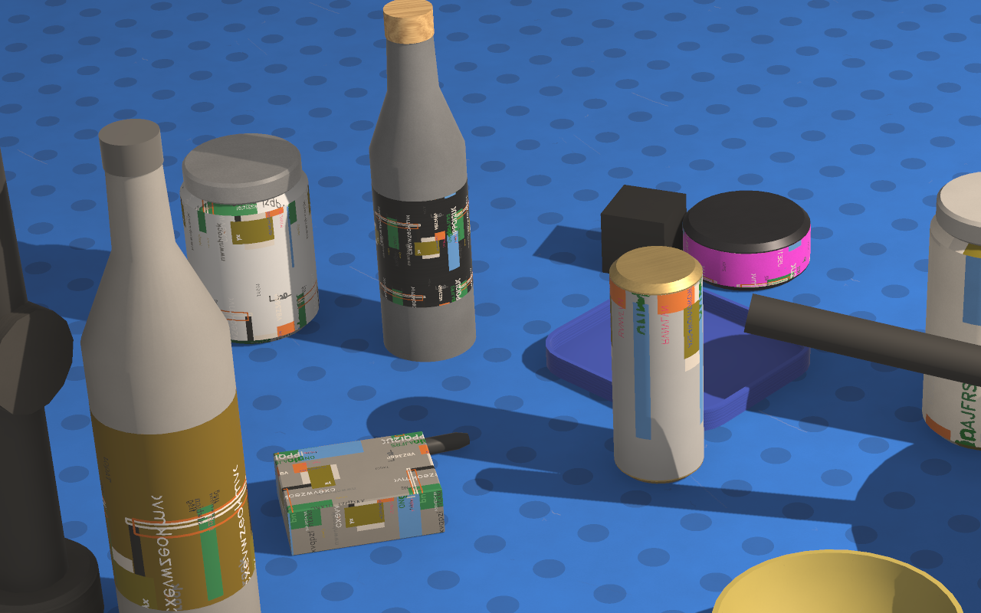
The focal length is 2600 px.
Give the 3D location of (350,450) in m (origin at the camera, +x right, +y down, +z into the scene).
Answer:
(-0.081, 0.084, 1.510)

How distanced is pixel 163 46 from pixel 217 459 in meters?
0.835

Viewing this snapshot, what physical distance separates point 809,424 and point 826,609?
20.6cm

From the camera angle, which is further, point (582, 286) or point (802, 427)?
point (582, 286)

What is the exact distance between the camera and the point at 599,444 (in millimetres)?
1560

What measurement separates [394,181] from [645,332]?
215 millimetres

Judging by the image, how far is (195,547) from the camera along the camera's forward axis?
134.8 cm

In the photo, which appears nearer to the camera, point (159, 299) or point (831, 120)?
point (159, 299)

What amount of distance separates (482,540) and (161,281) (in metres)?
0.286

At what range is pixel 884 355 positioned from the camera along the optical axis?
1.402m

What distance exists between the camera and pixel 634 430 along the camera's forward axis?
1.502 metres

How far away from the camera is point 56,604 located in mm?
1388

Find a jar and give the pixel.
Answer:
(251, 234)

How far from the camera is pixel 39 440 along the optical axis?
1.360 metres

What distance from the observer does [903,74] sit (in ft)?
6.544

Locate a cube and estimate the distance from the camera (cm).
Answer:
(641, 221), 171.3 cm

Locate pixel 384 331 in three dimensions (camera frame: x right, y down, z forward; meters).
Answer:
(-0.068, 0.016, 1.665)

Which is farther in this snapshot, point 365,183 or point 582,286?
point 365,183

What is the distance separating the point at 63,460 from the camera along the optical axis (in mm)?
1572
